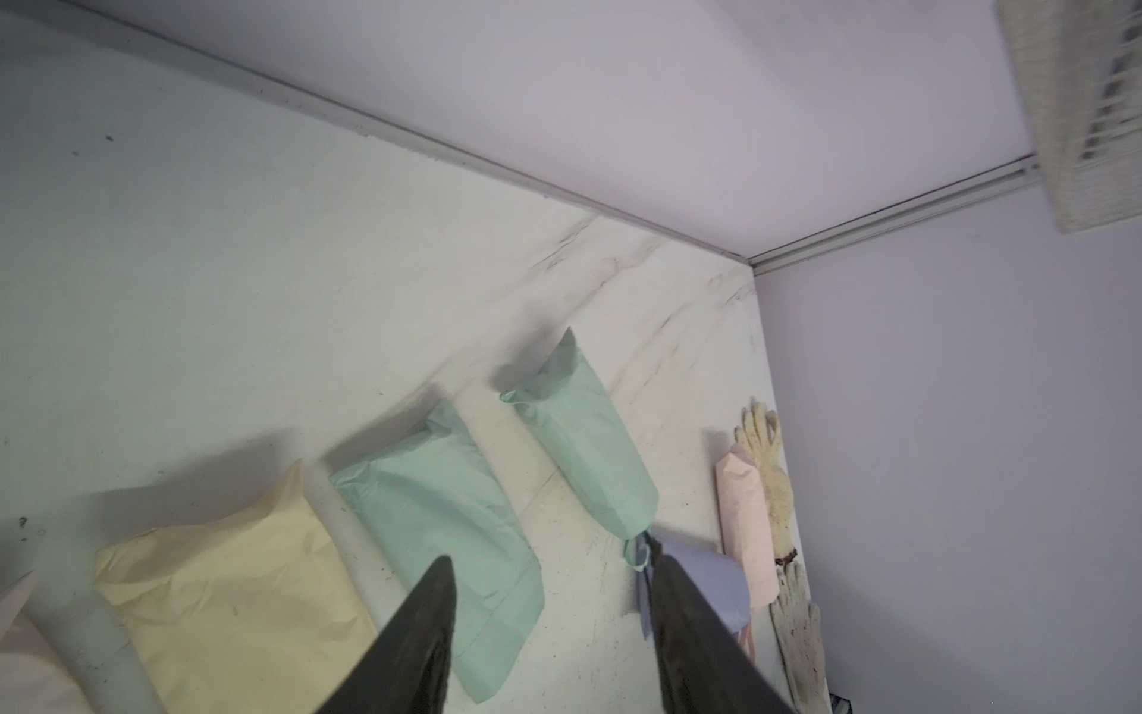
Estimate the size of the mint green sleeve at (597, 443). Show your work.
Actual size ≈ 16.8 cm
Edges: (540, 369), (654, 517)
Size in pixels = √((654 − 540)² + (517 − 369)²) = 187 px
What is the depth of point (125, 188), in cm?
20.6
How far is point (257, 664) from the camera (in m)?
0.190
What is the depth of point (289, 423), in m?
0.235
